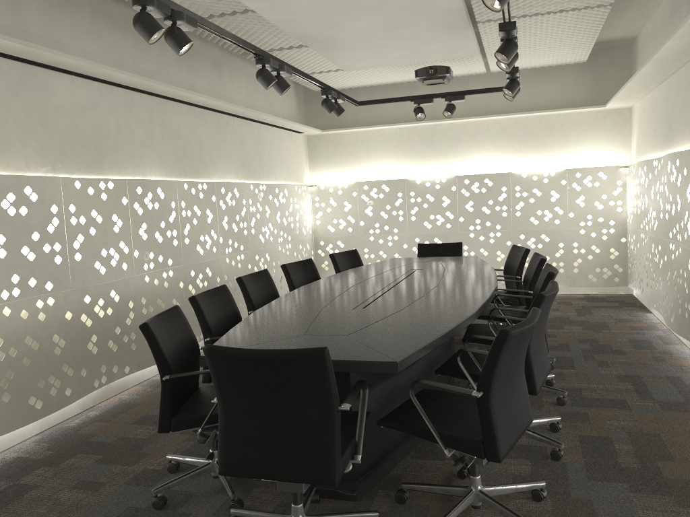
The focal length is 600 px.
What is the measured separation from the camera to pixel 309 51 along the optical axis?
5163 mm

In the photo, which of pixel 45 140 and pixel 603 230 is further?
pixel 603 230

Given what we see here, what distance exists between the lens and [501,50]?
317 cm

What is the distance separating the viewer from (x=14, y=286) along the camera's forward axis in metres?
3.11

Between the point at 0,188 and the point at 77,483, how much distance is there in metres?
1.50

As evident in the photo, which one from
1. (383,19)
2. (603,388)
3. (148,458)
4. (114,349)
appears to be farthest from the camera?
(114,349)

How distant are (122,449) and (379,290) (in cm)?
161

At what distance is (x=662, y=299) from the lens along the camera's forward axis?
486 centimetres

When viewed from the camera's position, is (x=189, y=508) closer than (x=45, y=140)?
Yes

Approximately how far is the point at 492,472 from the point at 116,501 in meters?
1.58

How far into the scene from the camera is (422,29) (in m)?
3.46

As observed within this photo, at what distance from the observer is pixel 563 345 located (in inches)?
179

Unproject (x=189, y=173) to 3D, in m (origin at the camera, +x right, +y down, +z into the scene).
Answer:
(-1.26, -0.69, 4.83)

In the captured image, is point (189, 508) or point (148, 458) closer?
point (189, 508)

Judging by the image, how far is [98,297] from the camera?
3667 millimetres

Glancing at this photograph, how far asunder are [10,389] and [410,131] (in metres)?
5.23

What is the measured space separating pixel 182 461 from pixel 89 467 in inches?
19.8

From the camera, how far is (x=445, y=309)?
9.15ft

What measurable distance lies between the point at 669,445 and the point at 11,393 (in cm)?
320

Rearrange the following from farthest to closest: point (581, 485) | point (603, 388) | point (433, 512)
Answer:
1. point (603, 388)
2. point (581, 485)
3. point (433, 512)

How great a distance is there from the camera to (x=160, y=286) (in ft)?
14.2

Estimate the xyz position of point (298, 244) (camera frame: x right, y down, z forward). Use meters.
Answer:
(-0.54, -0.17, 6.92)

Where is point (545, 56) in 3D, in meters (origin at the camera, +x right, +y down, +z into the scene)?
(1.97, -1.99, 5.88)
